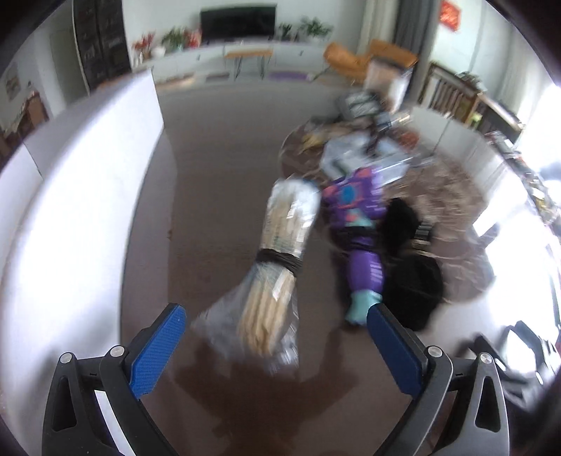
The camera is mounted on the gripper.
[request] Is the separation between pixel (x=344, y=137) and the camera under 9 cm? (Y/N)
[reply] N
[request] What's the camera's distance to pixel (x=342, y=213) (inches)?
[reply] 6.7 in, roughly.
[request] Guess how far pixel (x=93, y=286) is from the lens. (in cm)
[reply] 11.7 cm, roughly.
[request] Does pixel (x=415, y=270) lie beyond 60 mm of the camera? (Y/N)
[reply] Y
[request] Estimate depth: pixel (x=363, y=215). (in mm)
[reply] It's roughly 160 mm from the lens.
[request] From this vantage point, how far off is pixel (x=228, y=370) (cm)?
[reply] Approximately 12.5 cm.
